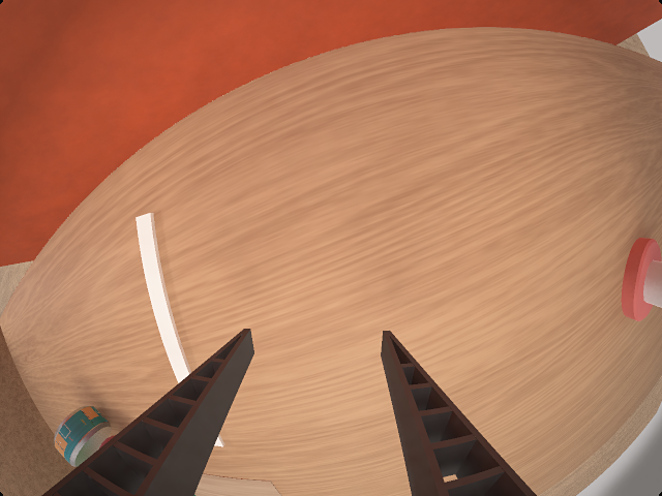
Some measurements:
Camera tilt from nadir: 6°
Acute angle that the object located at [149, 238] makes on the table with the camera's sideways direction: 81°
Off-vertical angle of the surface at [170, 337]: 89°
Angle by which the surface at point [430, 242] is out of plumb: 90°
